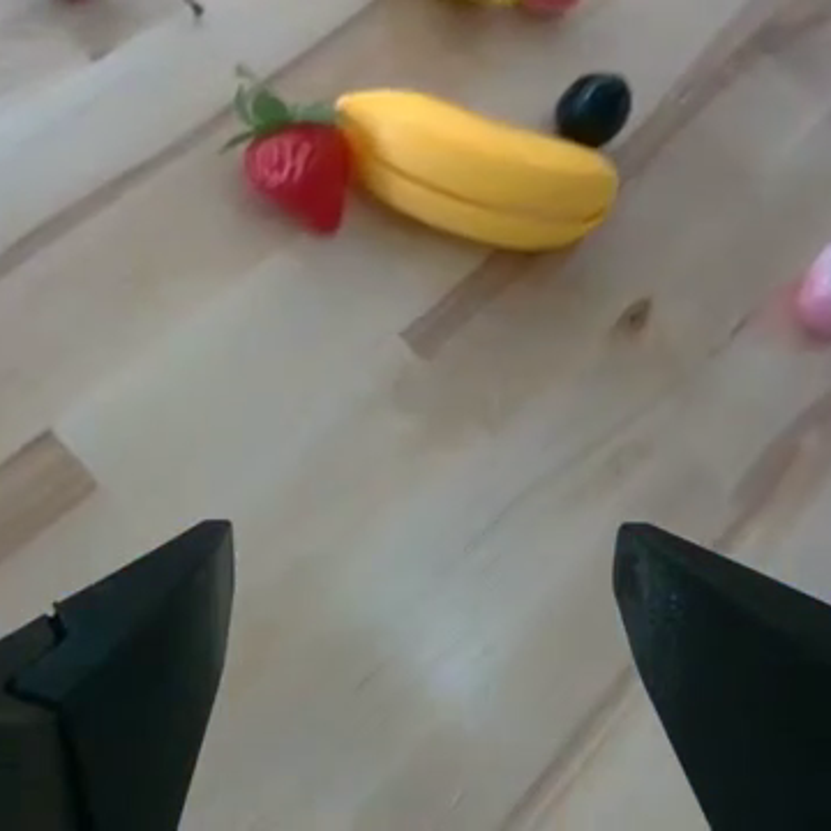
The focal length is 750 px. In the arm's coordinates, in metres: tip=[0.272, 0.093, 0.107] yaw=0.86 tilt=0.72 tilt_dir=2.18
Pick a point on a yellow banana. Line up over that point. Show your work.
Yellow banana: pixel (481, 169)
Spot straight below the gripper: (317, 617)
Error right in the picture: about 0.039 m
Error up in the picture: about 0.125 m
Picture right, in the arm's axes = (cos(yaw), sin(yaw)) = (cos(0.86), sin(0.86)) = (0.652, 0.758)
Picture up, in the arm's axes = (-sin(yaw), cos(yaw)) = (-0.758, 0.652)
Move = error right * picture right + error up * picture up = 0.039 * (0.652, 0.758) + 0.125 * (-0.758, 0.652) = (-0.069, 0.111) m
Goal = tip + move = (0.272, 0.093) + (-0.069, 0.111) = (0.203, 0.204) m
Length of the move = sqrt((-0.069)^2 + 0.111^2) = 0.131 m
Lined up already (within 0.02 m)? 0.131 >= 0.02, so no
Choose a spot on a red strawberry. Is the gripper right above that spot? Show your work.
Red strawberry: pixel (303, 171)
Spot straight below the gripper: (317, 617)
Error right in the picture: about -0.012 m
Error up in the picture: about 0.121 m
Picture right, in the arm's axes = (cos(yaw), sin(yaw)) = (cos(0.86), sin(0.86)) = (0.652, 0.758)
Picture up, in the arm's axes = (-sin(yaw), cos(yaw)) = (-0.758, 0.652)
Move = error right * picture right + error up * picture up = -0.012 * (0.652, 0.758) + 0.121 * (-0.758, 0.652) = (-0.100, 0.070) m
Goal = tip + move = (0.272, 0.093) + (-0.100, 0.070) = (0.172, 0.163) m
Length of the move = sqrt((-0.100)^2 + 0.070^2) = 0.122 m
Lined up (within 0.02 m)? 0.122 >= 0.02, so no
